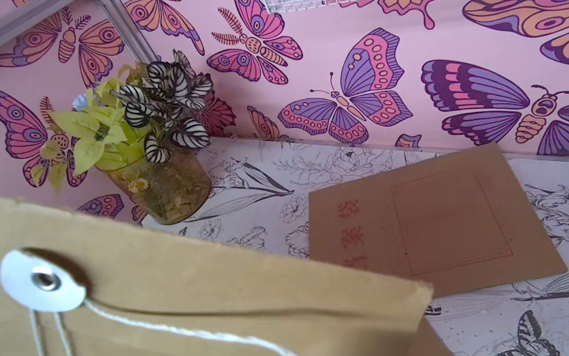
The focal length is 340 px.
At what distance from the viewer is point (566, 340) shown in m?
0.346

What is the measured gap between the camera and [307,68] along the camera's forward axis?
2.175 ft

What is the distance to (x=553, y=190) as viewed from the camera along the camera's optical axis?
465 millimetres

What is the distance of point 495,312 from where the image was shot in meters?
0.394

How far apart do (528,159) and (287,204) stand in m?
0.421

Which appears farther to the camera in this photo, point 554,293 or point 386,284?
point 554,293

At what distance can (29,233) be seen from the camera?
0.106 m

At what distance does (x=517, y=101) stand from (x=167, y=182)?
630mm

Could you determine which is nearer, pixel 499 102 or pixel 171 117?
pixel 499 102

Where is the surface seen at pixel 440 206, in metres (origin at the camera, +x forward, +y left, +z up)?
(0.520, -0.249, -0.043)

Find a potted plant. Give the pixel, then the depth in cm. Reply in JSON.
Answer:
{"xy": [145, 134], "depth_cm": 58.8}

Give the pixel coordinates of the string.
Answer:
(199, 334)

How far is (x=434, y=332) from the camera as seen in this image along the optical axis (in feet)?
1.330

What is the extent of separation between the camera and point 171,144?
0.623 meters

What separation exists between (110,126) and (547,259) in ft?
2.102

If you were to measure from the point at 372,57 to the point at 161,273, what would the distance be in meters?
0.551

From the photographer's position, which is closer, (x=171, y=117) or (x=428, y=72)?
(x=428, y=72)

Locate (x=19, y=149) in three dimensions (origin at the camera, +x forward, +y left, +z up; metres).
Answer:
(0.693, 0.486, 0.047)

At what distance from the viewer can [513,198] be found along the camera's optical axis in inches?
18.82
